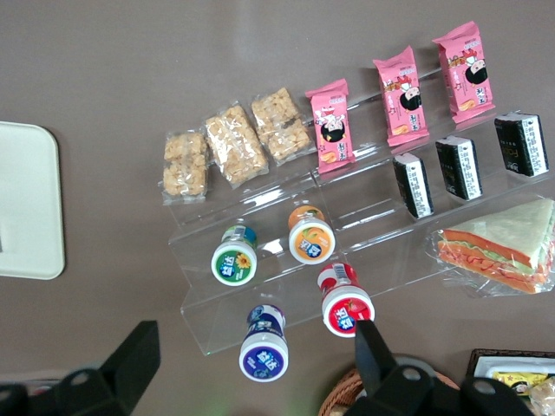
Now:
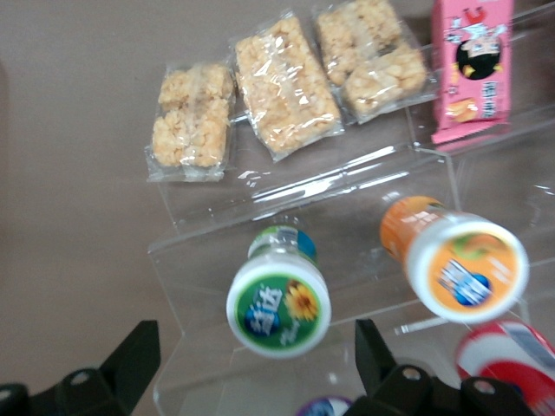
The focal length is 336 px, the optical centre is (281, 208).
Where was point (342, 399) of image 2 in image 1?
[268, 304]
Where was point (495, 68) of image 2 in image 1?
[342, 135]
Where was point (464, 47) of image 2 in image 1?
[325, 126]
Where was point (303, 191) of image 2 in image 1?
[254, 201]
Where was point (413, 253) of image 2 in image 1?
[289, 236]
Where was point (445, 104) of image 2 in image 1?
[319, 155]
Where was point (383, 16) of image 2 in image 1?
[286, 105]
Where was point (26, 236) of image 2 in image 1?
[86, 239]
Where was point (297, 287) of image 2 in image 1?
[240, 255]
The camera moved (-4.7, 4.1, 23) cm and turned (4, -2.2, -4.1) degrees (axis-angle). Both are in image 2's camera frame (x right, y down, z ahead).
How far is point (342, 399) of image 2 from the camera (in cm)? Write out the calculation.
In image 1: (268, 304)
Lens distortion: small
Corrected for the turn = (268, 304) rotated by (-4, 2.2, 4.1) degrees = (273, 329)
Shift in y = 329 - 399 = -70 px
Pixels from centre = 329 - 208 = 121 px
Depth = (focal length · move down - pixels from centre · move ahead) / shift = (336 · 4.1 - 121 · 23) / (-70) = (1377.6 - 2783) / (-70) = -1405.4 / (-70) = 20.1 cm
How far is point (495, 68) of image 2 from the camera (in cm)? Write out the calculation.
In image 1: (342, 135)
Lens distortion: small
Corrected for the turn = (342, 135) rotated by (-4, 2.2, 4.1) degrees = (359, 164)
Shift in x = 359 - 495 = -136 px
Pixels from centre = 359 - 281 = 78 px
Depth = (focal length · move right - pixels from centre · move ahead) / shift = (336 · (-4.7) - 78 · 23) / (-136) = (-1579.2 - 1794) / (-136) = -3373.2 / (-136) = 24.8 cm
